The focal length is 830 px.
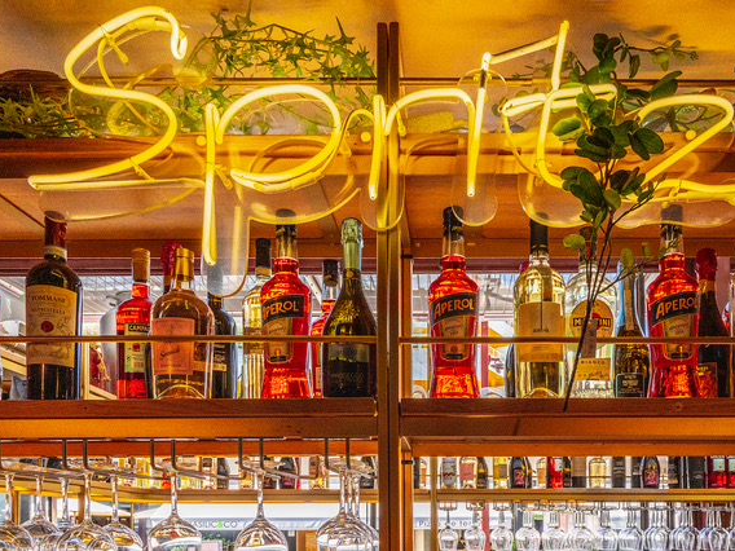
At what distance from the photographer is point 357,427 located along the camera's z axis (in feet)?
4.14

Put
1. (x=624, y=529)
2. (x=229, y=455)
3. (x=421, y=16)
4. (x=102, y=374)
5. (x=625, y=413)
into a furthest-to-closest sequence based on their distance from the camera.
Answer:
(x=624, y=529)
(x=102, y=374)
(x=421, y=16)
(x=229, y=455)
(x=625, y=413)

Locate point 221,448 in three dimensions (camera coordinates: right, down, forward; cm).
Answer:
(-26, 31, 149)

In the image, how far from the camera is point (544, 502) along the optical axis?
7.93 ft

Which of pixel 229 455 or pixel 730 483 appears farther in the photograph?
pixel 730 483

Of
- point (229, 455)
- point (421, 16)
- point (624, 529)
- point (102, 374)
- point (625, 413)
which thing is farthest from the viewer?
point (624, 529)

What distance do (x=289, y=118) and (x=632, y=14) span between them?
85cm

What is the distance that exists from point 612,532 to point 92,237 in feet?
6.28

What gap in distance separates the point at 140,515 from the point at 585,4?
8.46 ft

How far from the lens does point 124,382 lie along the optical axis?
167 centimetres

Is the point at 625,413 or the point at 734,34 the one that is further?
the point at 734,34

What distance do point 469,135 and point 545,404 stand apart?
43cm

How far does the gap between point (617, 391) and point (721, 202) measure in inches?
18.6

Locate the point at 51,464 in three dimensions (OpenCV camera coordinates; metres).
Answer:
(-0.89, 0.53, 2.33)

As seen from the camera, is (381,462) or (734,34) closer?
(381,462)

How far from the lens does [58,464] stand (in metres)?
2.20

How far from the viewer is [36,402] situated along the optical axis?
1.28 m

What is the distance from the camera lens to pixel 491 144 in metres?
1.33

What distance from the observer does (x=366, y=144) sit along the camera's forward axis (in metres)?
1.35

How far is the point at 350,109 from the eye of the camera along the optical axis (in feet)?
6.55

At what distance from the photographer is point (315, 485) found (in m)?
2.96

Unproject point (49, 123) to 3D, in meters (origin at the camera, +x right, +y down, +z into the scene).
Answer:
(-0.55, -0.27, 1.45)

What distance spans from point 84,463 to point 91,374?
666 millimetres
